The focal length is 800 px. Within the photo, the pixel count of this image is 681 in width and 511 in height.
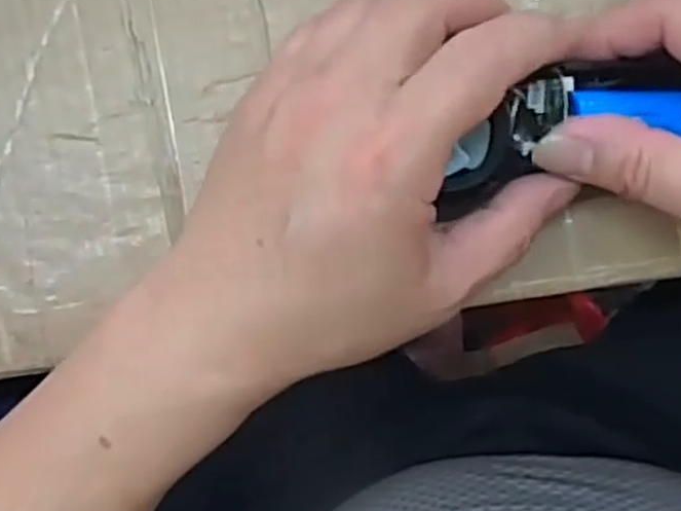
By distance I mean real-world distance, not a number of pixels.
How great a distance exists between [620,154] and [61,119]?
0.682 ft

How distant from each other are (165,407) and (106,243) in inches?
3.63

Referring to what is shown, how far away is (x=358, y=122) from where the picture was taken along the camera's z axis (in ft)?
0.734

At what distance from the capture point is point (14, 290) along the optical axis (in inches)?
12.59

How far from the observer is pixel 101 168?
1.027 ft

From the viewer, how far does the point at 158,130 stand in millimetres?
310

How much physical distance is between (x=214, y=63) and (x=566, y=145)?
0.454ft

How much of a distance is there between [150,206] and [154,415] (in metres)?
0.096

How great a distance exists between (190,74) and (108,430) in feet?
0.453

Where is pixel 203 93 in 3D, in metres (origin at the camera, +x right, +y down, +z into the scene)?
(-0.054, -0.064, 0.308)

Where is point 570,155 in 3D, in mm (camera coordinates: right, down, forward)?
(71, -31, 250)

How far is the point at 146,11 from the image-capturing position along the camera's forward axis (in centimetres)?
30.6

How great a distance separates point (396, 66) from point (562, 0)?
10.0cm

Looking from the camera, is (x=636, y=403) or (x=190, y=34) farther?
(x=636, y=403)

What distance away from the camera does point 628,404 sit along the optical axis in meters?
0.534

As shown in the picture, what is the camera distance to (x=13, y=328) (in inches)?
12.69

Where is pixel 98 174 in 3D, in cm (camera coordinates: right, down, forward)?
(-9.6, -3.2, 31.3)

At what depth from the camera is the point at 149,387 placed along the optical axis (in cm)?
24.5

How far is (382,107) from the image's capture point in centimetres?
22.4
